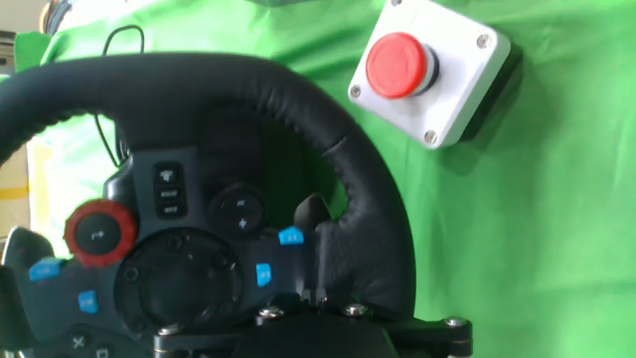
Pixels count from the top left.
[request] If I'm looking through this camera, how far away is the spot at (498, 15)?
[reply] 28.8 centimetres
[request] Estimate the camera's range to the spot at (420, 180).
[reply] 33.2 centimetres
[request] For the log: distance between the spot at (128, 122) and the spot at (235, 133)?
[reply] 8.6 centimetres
